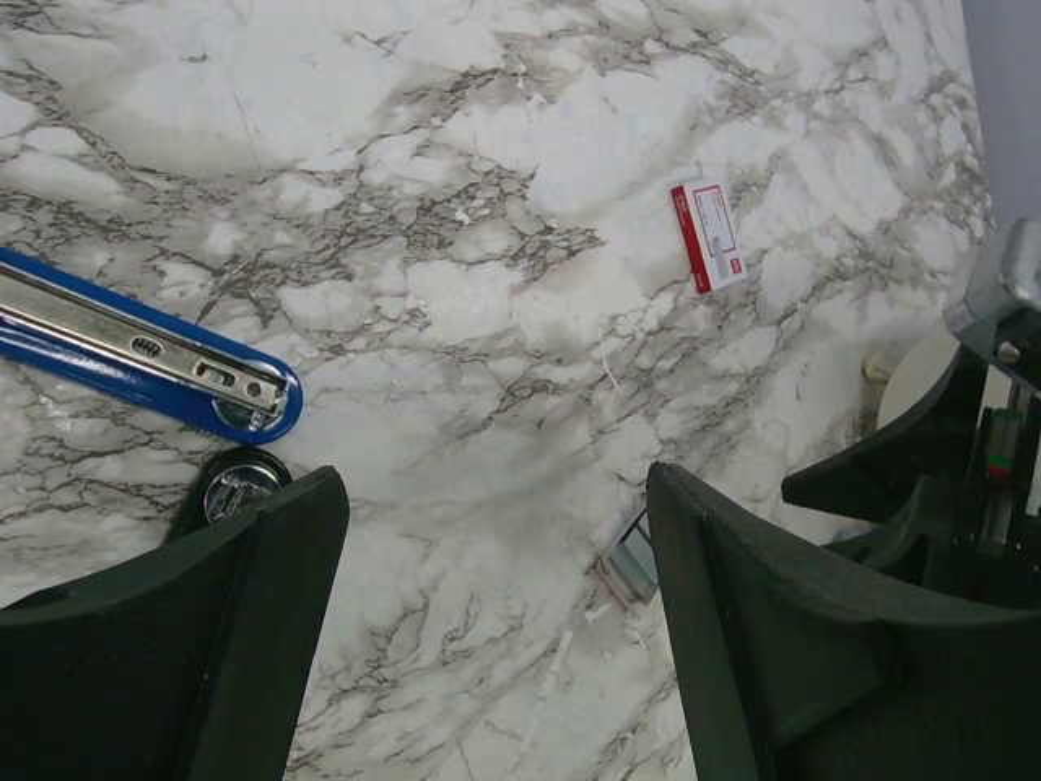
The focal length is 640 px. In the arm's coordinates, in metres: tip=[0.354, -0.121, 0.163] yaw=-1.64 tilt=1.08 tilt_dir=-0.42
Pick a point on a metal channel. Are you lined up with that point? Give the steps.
Metal channel: at (38, 305)
Spot straight below the gripper: (320, 472)
Gap right in the image ≈ -0.098 m
Gap up in the image ≈ 0.055 m
Image right, in the arm's axes = (cos(yaw), sin(yaw)) = (cos(-1.64), sin(-1.64)) = (-0.069, -0.998)
Image up, in the arm's axes = (-sin(yaw), cos(yaw)) = (0.998, -0.069)
Move = gap right × image right + gap up × image up = -0.098 × (-0.069, -0.998) + 0.055 × (0.998, -0.069) = (0.062, 0.094) m
New position = tip + move = (0.354, -0.121) + (0.062, 0.094) = (0.416, -0.027) m
Length of the move = √(0.062² + 0.094²) = 0.113 m
Lined up (within 0.02 m)? 0.113 ≥ 0.02, so no
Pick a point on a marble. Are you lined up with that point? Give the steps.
Marble: at (407, 196)
Spot straight below the gripper: (320, 472)
Gap right in the image ≈ 0.036 m
Gap up in the image ≈ 0.129 m
Image right, in the arm's axes = (cos(yaw), sin(yaw)) = (cos(-1.64), sin(-1.64)) = (-0.069, -0.998)
Image up, in the arm's axes = (-sin(yaw), cos(yaw)) = (0.998, -0.069)
Move = gap right × image right + gap up × image up = 0.036 × (-0.069, -0.998) + 0.129 × (0.998, -0.069) = (0.126, -0.045) m
New position = tip + move = (0.354, -0.121) + (0.126, -0.045) = (0.480, -0.166) m
Length of the move = √(0.126² + (-0.045)²) = 0.134 m
Lined up (within 0.02 m)? 0.134 ≥ 0.02, so no
